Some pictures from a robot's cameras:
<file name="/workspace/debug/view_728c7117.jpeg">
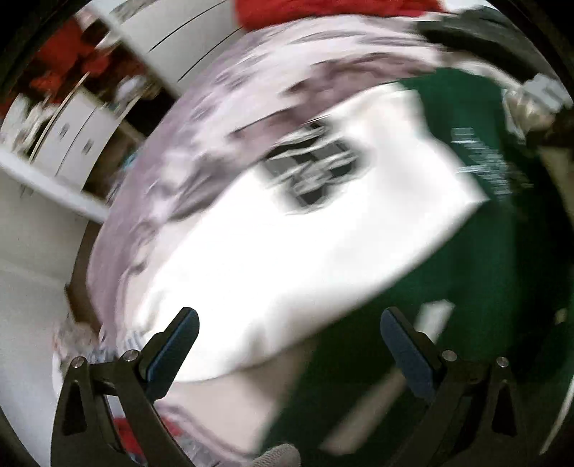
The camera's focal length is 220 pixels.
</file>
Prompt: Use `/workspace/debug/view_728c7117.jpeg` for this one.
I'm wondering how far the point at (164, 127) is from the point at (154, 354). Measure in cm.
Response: 56.1 cm

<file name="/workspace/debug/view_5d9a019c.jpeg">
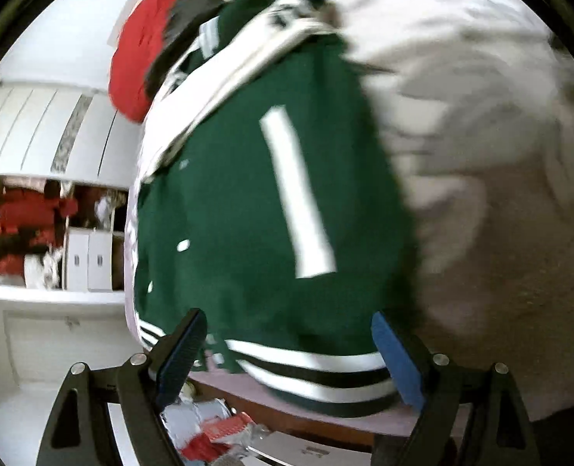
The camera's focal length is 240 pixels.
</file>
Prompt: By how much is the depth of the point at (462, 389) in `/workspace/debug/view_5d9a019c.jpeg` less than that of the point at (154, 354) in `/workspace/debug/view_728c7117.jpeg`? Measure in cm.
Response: 2.5 cm

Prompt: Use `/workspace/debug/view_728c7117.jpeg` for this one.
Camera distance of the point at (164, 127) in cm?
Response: 43.9 cm

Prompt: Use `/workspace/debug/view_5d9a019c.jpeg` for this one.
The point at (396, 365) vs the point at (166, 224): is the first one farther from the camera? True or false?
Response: false

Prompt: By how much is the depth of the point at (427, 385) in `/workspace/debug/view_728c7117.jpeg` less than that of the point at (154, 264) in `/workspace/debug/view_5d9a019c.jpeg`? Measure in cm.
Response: 28.5 cm

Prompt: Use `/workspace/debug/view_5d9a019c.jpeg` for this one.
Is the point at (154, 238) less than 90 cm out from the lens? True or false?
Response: true

